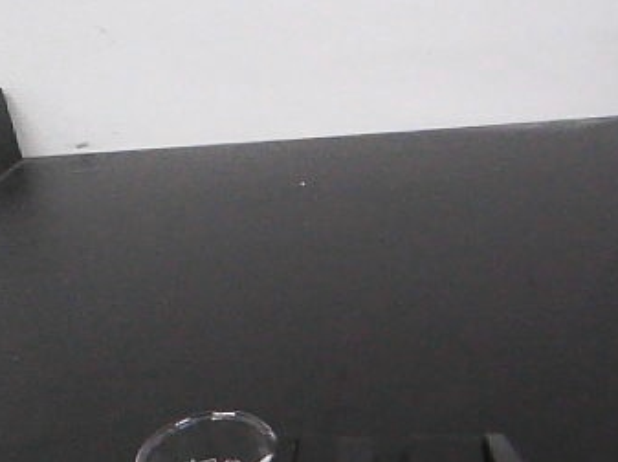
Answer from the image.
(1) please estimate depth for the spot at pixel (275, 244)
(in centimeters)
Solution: 62.3
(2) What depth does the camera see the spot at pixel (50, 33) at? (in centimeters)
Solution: 83.9
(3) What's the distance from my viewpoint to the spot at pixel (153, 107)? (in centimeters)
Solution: 85.7
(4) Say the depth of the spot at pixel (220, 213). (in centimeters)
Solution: 69.1
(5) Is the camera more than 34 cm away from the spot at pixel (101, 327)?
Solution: Yep.
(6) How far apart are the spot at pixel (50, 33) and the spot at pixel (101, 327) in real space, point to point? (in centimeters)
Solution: 39.4
